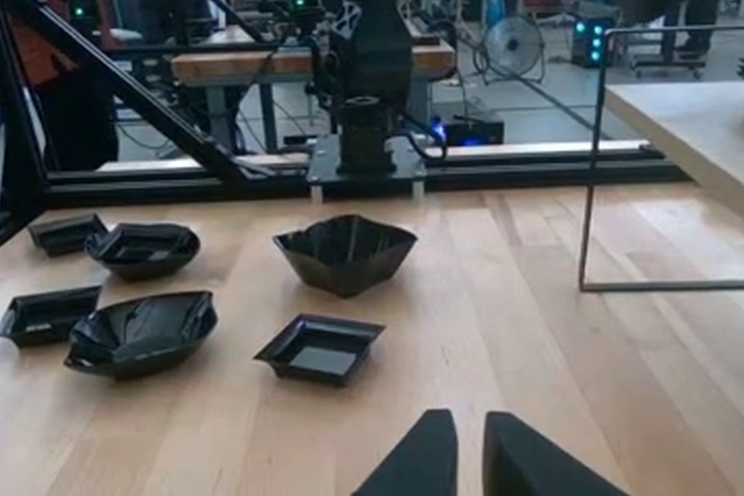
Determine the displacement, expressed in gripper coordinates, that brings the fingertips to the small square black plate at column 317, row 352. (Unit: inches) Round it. 3 inches to the left; 4 inches down; 12 inches forward
